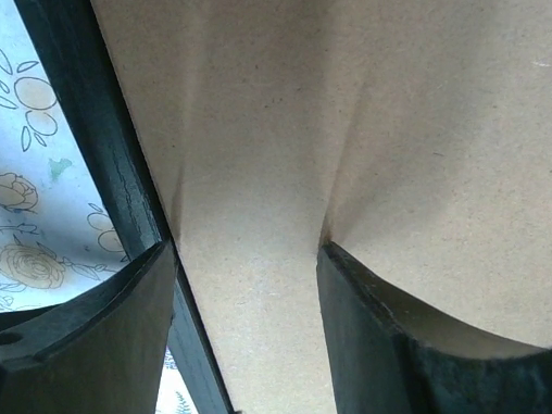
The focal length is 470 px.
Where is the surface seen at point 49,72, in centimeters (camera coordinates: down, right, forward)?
(-3.6, -6.0, 11.9)

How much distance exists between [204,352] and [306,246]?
0.229 ft

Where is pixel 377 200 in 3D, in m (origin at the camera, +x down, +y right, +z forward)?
(-0.002, 0.029, 0.138)

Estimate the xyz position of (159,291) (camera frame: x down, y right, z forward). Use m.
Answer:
(0.022, -0.031, 0.121)

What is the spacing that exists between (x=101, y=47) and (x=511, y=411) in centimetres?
11.1

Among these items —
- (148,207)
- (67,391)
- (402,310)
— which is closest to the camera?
(67,391)

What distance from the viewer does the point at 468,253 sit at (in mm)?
149

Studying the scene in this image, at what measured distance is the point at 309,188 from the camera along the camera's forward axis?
137 mm

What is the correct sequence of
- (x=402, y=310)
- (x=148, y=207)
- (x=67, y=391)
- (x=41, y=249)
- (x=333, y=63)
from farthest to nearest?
1. (x=41, y=249)
2. (x=148, y=207)
3. (x=333, y=63)
4. (x=402, y=310)
5. (x=67, y=391)

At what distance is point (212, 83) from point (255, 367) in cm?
12.6

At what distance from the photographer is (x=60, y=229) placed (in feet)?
0.554

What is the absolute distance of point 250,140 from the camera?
128 millimetres

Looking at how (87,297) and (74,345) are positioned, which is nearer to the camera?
(74,345)

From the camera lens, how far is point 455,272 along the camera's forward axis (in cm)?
15.4

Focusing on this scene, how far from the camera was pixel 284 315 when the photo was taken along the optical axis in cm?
17.4

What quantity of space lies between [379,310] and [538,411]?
0.156 feet

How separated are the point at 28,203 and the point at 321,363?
0.127 metres

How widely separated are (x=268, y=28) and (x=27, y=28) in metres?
0.062

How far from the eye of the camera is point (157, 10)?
10.7cm

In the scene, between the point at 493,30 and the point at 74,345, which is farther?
the point at 493,30

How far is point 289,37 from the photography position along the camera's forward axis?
4.32 inches

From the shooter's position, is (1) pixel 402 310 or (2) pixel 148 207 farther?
(2) pixel 148 207

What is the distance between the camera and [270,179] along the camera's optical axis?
0.136 meters
